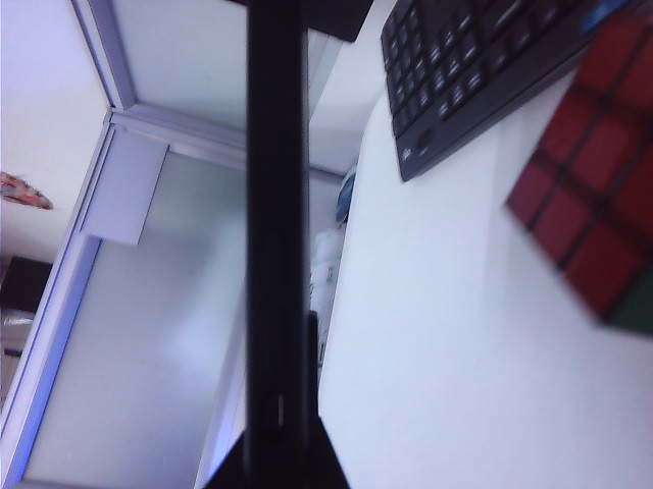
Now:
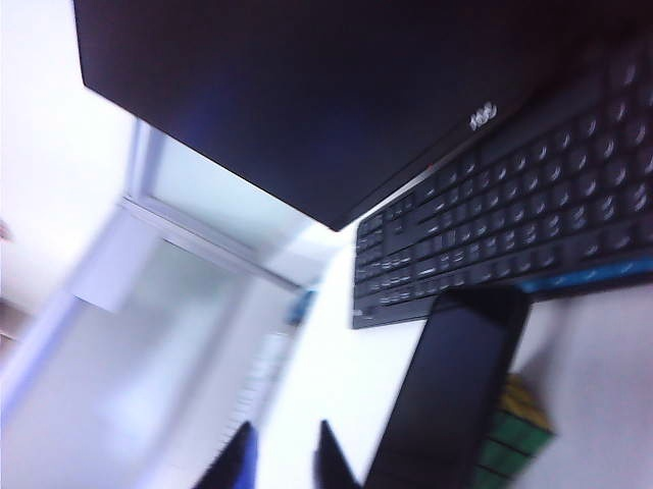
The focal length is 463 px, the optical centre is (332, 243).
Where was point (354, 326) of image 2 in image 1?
[404, 177]
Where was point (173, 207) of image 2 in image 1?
[169, 110]
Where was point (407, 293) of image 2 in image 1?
[477, 75]
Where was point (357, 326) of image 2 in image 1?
[407, 175]
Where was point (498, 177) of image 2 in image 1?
out of view
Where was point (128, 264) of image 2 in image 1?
[137, 188]
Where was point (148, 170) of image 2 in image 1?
[116, 63]
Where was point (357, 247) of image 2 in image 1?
[386, 61]
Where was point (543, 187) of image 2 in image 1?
out of view
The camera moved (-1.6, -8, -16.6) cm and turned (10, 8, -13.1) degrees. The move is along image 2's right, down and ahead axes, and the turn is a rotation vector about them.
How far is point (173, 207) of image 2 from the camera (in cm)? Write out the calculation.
In image 1: (169, 110)
Lens distortion: small
Corrected for the turn = (169, 110) rotated by (-10, -8, 13.1) degrees = (128, 148)
Parallax in y = 148 - 207 = -59 px
Pixels from centre = 148 - 243 = -95 px
Depth = (focal length · move down - pixels from centre · move ahead) / parallax = (463 · (-8) - (-95) · (-16.6)) / (-59) = (-3704 - 1577) / (-59) = -5281 / (-59) = 89.5 cm
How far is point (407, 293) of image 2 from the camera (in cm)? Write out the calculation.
In image 1: (477, 75)
Lens distortion: small
Corrected for the turn = (477, 75) rotated by (-10, -8, 13.1) degrees = (427, 192)
Parallax in y = 192 - 293 = -101 px
Pixels from centre = 192 - 243 = -51 px
Depth = (focal length · move down - pixels from centre · move ahead) / parallax = (463 · (-8) - (-51) · (-16.6)) / (-101) = (-3704 - 846.6) / (-101) = -4550.6 / (-101) = 45.1 cm
